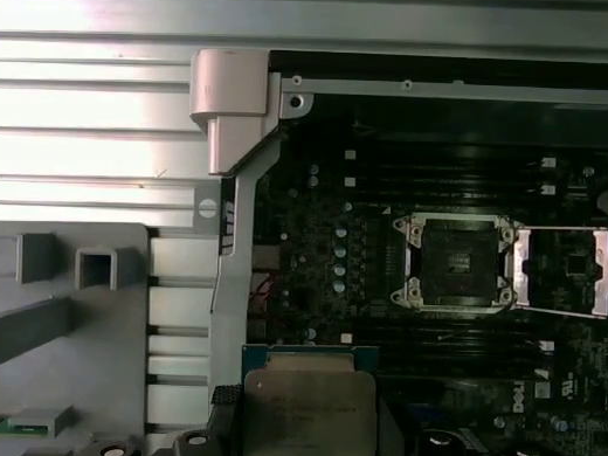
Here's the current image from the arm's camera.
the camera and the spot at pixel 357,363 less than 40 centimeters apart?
Yes.
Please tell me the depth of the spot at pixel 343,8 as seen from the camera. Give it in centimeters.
38.3 centimeters.
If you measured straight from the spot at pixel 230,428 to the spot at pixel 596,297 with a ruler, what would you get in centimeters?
28.8 centimeters.
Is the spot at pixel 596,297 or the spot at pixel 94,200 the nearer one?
The spot at pixel 596,297.
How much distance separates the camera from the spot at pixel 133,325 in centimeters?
36.5 centimeters.
